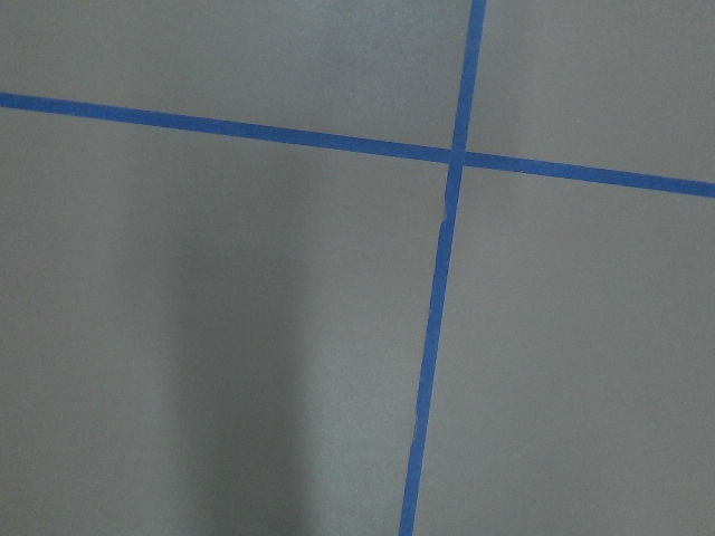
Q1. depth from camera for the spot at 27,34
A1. Around 14.0 in.

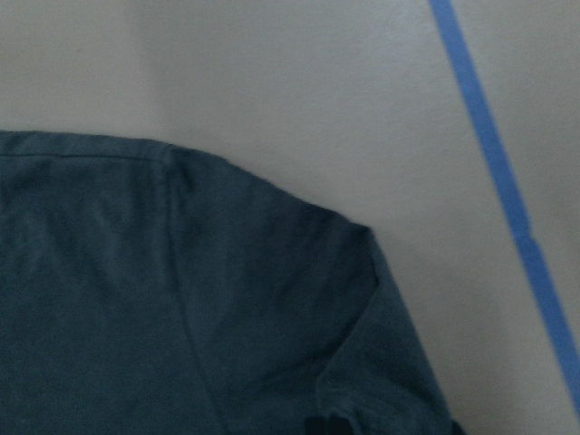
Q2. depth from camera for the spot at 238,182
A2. Around 9.5 in.

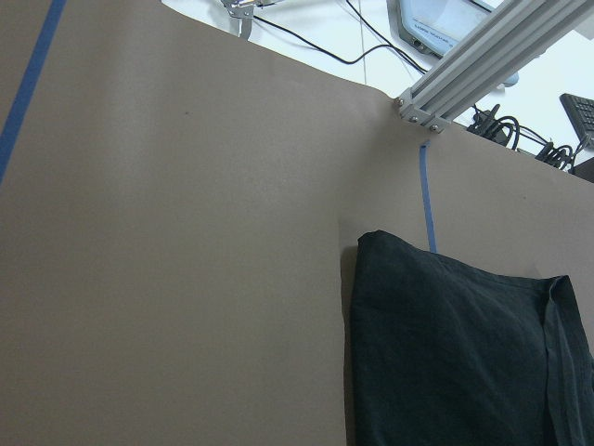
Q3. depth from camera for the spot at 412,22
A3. Around 30.7 in.

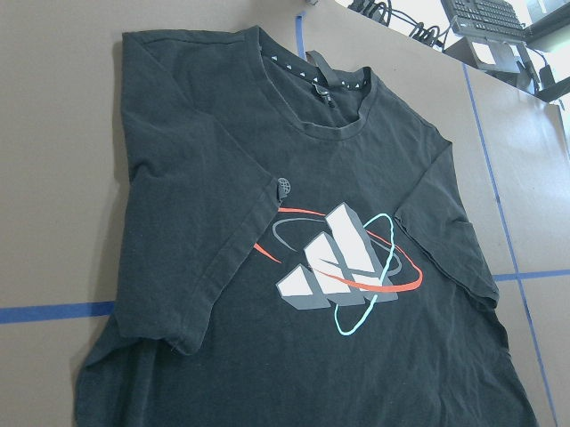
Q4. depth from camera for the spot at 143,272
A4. Around 12.2 in.

